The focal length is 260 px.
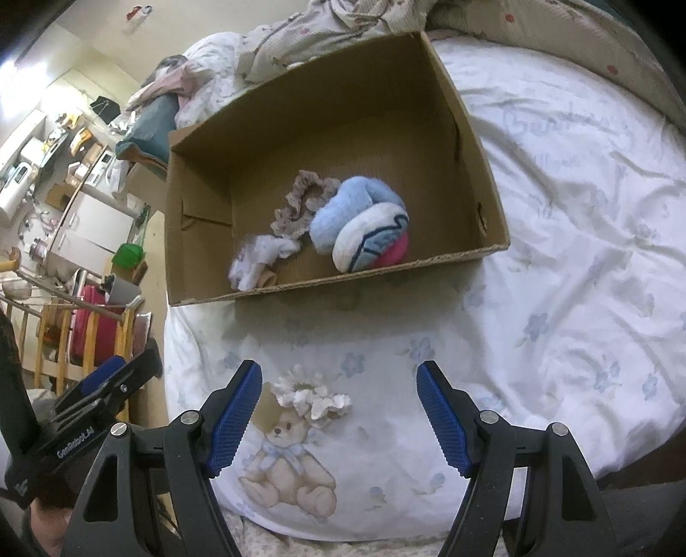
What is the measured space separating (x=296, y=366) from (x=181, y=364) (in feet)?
0.675

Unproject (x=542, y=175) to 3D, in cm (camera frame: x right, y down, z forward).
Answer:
(20.4, -12.3, 18.7)

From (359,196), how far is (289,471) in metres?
0.247

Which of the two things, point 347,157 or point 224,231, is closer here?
point 347,157

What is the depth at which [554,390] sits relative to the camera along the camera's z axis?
5.65 inches

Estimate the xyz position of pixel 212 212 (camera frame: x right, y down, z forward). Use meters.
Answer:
(-0.157, -0.103, 0.284)

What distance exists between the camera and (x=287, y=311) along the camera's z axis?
26.7 cm

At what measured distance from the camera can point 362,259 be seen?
17.4cm

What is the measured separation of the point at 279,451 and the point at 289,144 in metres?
0.337

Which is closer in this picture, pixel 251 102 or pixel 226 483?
pixel 251 102

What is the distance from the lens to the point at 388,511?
164 mm

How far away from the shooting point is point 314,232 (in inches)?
7.37

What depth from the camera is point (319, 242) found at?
0.626 ft

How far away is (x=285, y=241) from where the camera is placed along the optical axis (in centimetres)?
26.9

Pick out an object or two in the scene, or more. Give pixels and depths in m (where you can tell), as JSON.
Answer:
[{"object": "white flower scrunchie", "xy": [313, 396], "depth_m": 0.199}, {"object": "beige scrunchie", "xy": [300, 206], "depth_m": 0.272}, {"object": "open cardboard box", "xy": [343, 274]}]

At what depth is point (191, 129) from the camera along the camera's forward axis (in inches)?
9.78

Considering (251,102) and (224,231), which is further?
(224,231)

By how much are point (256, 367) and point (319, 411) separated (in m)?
0.097
